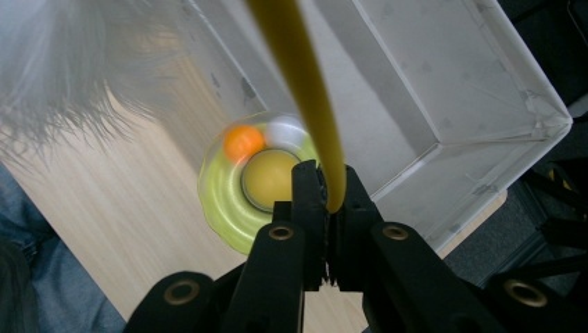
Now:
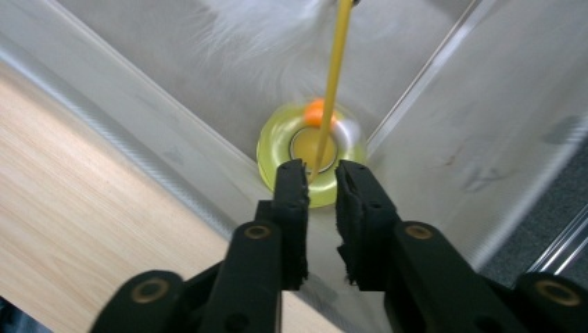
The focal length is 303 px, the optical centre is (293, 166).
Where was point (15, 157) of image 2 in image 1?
[122, 142]
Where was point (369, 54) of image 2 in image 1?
[369, 158]
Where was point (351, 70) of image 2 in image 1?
[357, 163]
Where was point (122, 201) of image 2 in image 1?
[187, 197]
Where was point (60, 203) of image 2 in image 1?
[141, 184]
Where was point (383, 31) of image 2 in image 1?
[380, 148]
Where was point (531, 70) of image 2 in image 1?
[449, 202]
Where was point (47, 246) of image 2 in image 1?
[118, 212]
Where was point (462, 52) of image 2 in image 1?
[418, 176]
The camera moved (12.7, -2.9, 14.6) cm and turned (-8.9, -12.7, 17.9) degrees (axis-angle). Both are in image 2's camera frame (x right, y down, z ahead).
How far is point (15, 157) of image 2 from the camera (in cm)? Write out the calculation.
In image 1: (122, 142)
Lens distortion: small
Corrected for the turn = (122, 142) rotated by (8.9, 12.7, -17.9) degrees = (194, 139)
Shift in x = 194 - 15 = 179 px
Pixels from centre = 194 - 293 = -99 px
Depth = (focal length * move right - pixels from centre * move ahead) / shift = (303 * 12.7 - (-99) * 14.6) / 179 = (3848.1 - (-1445.4)) / 179 = 5293.5 / 179 = 29.6 cm
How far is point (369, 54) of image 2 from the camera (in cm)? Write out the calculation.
In image 1: (369, 158)
Lens distortion: small
Corrected for the turn = (369, 158) rotated by (8.9, 12.7, -17.9) degrees = (433, 71)
Shift in x = 433 - 369 = 64 px
Pixels from centre = 433 - 293 = 140 px
Depth = (focal length * move right - pixels from centre * move ahead) / shift = (303 * 12.7 - 140 * 14.6) / 64 = (3848.1 - 2044) / 64 = 1804.1 / 64 = 28.2 cm
